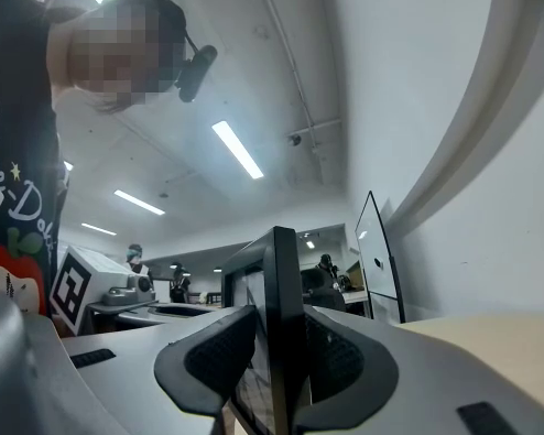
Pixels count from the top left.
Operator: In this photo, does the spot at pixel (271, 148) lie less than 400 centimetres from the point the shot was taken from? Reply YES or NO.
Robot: YES
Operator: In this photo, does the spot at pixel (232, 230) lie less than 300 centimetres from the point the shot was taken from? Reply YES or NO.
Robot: NO
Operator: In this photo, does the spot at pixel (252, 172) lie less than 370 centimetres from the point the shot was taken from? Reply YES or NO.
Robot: YES
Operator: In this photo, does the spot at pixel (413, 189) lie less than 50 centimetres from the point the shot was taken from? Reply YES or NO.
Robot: NO
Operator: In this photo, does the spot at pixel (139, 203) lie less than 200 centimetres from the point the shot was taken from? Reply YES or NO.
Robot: NO
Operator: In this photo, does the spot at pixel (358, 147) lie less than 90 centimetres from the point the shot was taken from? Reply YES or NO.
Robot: NO
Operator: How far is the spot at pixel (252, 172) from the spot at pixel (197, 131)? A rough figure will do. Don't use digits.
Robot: one hundred thirteen centimetres
